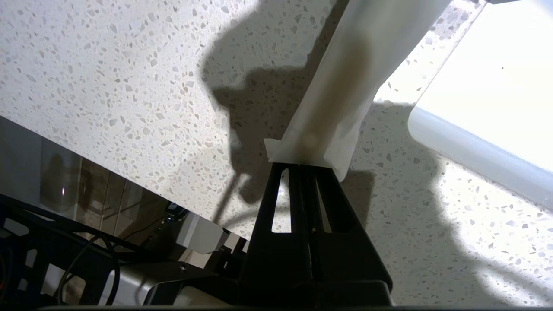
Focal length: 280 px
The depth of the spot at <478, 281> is 0.20 m.
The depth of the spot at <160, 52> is 0.18 m.
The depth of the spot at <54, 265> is 0.35 m.
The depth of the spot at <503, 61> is 0.15 m.
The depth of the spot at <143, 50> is 0.18 m.
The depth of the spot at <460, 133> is 0.16 m.
